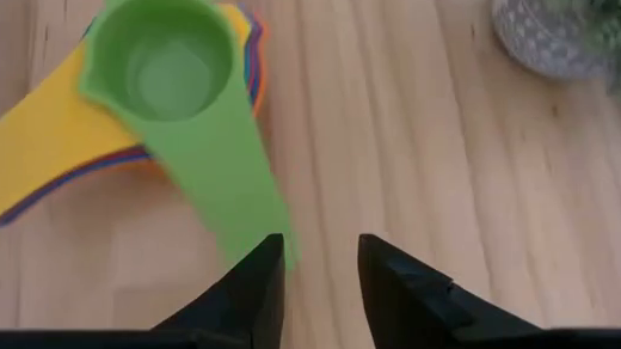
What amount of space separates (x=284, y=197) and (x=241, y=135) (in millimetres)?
75

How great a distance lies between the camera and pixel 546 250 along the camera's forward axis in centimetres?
23.9

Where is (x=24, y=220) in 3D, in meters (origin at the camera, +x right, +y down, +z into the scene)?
(-0.154, 0.025, 0.198)

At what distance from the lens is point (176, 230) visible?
0.209 meters

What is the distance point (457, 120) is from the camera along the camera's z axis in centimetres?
25.0

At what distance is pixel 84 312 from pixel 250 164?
12.7cm

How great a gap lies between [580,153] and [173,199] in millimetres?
257

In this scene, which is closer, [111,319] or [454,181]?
[111,319]

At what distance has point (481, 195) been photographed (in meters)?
0.241

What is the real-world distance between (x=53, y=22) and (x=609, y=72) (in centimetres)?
31.0

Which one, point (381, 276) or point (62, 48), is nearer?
point (381, 276)

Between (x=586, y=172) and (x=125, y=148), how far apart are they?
0.271 m

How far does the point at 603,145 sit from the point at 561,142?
3.0 centimetres

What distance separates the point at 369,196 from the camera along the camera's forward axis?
0.230 m

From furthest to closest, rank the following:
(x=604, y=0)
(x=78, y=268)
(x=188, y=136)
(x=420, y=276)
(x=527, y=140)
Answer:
(x=527, y=140) → (x=78, y=268) → (x=604, y=0) → (x=188, y=136) → (x=420, y=276)

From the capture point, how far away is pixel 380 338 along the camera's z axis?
0.089m

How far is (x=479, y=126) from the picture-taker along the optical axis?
251 millimetres

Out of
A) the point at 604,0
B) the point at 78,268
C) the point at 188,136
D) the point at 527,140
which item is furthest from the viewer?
the point at 527,140

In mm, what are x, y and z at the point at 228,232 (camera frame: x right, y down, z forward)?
(-32, 23, 150)

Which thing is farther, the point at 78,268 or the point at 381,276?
the point at 78,268

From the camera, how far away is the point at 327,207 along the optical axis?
0.224m

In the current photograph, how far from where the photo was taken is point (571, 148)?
0.257 meters

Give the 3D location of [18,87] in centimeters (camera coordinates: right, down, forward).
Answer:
(-16.9, -5.0, 21.3)
